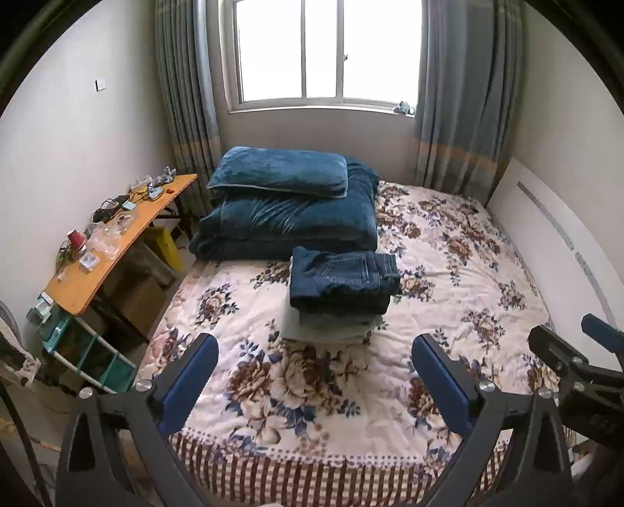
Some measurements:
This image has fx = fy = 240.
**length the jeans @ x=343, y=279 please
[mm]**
I'd say 280 millimeters.

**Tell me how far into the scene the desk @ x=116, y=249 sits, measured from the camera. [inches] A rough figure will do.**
Its depth is about 30 inches.

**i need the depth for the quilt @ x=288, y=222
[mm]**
About 951 millimeters from the camera.

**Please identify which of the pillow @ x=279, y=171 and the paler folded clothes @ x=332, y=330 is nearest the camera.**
The paler folded clothes is nearer.

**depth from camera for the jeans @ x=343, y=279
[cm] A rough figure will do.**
Estimated at 60 centimeters.

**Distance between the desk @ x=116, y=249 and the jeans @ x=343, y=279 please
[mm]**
About 970 millimeters.

